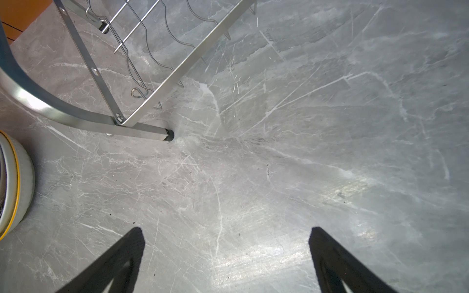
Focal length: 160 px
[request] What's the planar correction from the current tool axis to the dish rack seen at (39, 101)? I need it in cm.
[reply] 13.4 cm left, then 6.1 cm up.
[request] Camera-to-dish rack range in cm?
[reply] 11.5 cm.
